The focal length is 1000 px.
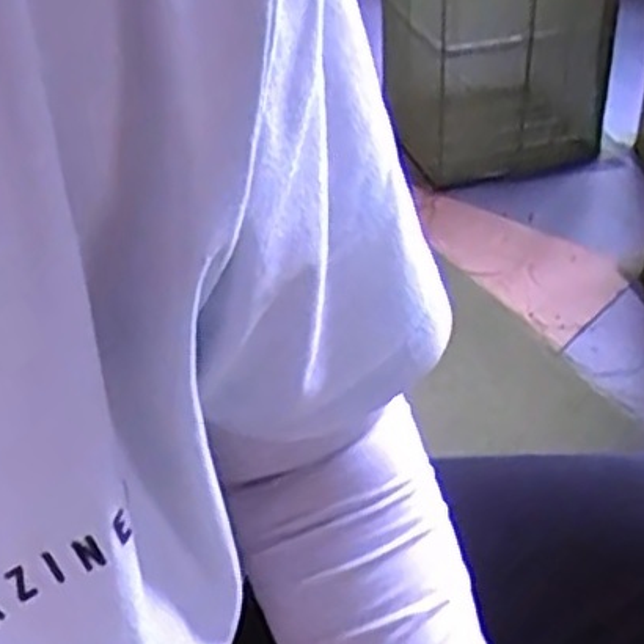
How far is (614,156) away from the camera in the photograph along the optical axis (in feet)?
4.953

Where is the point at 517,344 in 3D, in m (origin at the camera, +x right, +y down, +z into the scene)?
(0.231, 0.027, 1.167)

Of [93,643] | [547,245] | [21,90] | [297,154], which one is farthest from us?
[547,245]

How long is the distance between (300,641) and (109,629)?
0.366 ft

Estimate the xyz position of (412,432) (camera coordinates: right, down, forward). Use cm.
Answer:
(3.6, 4.4, 39.1)

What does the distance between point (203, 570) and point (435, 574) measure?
0.292 feet

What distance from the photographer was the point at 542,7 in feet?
4.434

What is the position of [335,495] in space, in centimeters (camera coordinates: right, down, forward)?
(0.5, 6.3, 36.0)

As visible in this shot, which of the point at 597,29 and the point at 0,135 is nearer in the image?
the point at 0,135

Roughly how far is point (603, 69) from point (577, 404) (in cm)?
60.0

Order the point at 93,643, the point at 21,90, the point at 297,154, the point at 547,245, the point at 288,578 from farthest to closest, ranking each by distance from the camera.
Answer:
the point at 547,245 > the point at 288,578 > the point at 93,643 > the point at 297,154 > the point at 21,90

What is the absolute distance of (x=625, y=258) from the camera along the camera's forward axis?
4.176ft

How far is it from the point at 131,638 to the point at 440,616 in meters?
0.117

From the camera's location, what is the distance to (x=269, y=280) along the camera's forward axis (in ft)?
0.822

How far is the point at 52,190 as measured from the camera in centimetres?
21.5

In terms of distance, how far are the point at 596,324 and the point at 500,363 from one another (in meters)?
0.149

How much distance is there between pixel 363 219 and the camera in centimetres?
28.8

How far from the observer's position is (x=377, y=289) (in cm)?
30.5

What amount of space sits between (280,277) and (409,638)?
15.9 cm

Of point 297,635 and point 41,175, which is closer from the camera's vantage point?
point 41,175

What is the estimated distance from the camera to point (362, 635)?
0.350 metres

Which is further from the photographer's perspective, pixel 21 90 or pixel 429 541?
pixel 429 541

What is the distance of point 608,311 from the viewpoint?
4.044ft
